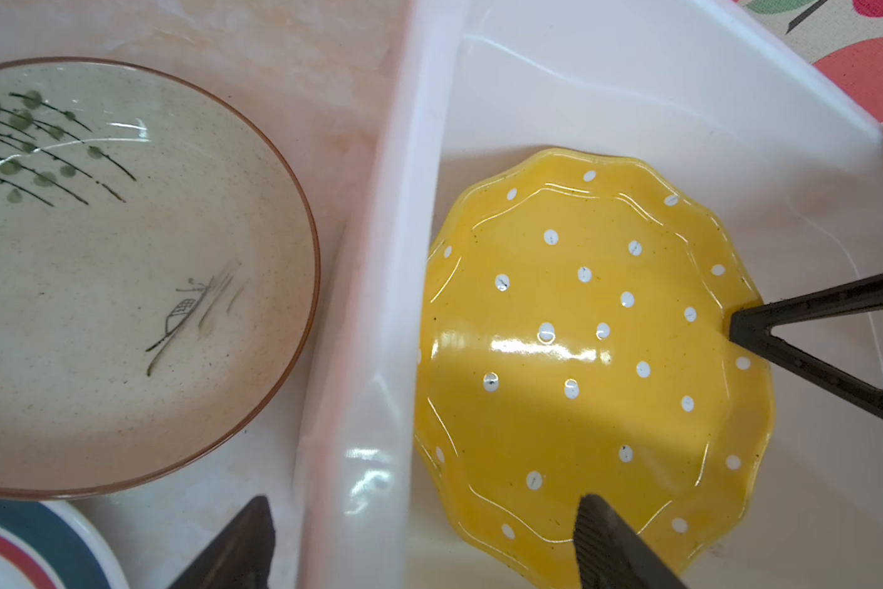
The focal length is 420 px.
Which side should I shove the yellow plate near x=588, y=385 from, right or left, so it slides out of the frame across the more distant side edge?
Right.
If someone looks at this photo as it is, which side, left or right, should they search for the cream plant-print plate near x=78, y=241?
Left.
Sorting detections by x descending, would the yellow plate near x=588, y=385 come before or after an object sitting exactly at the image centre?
Before.
